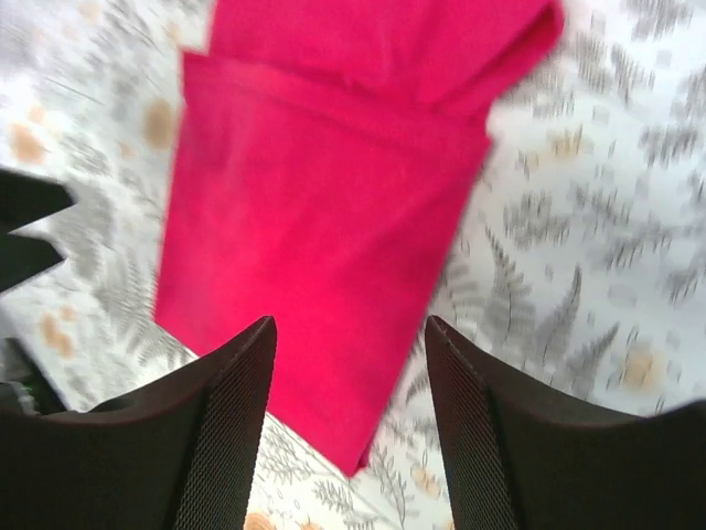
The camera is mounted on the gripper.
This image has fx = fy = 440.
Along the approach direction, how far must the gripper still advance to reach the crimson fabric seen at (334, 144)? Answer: 12.3 cm
